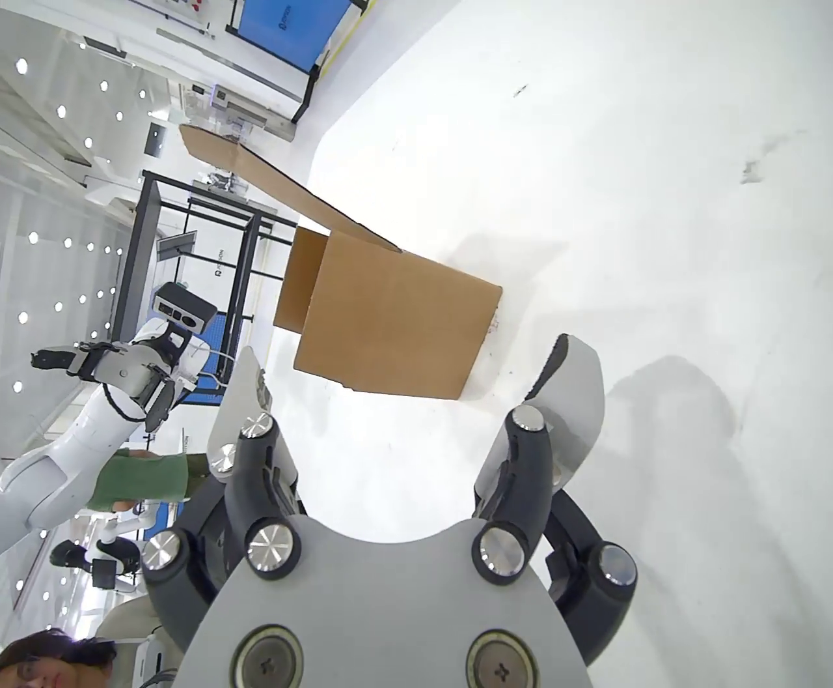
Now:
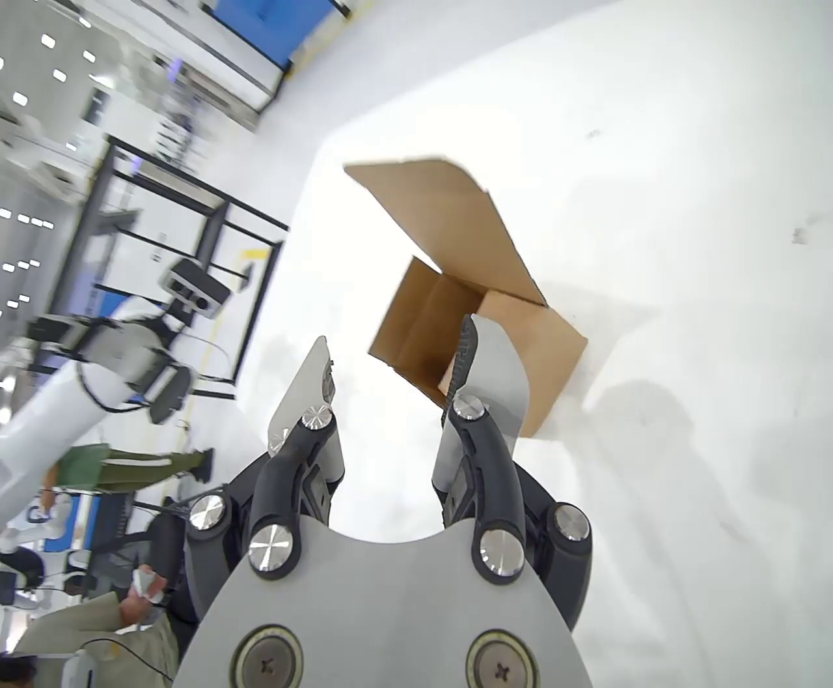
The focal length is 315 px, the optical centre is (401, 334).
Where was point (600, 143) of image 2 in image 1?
[526, 92]
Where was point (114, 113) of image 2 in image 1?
[169, 144]
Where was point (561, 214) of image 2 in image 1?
[488, 186]
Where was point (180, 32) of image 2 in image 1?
[212, 57]
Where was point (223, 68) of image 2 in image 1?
[255, 85]
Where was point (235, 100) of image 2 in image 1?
[270, 113]
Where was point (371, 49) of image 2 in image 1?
[387, 36]
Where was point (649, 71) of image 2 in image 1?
out of view
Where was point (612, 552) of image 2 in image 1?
hidden
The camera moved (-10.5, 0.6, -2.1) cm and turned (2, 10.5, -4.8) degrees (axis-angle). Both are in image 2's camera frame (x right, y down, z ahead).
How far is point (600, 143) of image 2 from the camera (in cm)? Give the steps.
Match in image 1: (526, 92)
Lens distortion: too large to triangulate
Depth by eye ≈ 24.3 cm
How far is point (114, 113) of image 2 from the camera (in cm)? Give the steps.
Match in image 1: (169, 144)
Lens distortion: too large to triangulate
Depth by eye ≈ 345.1 cm
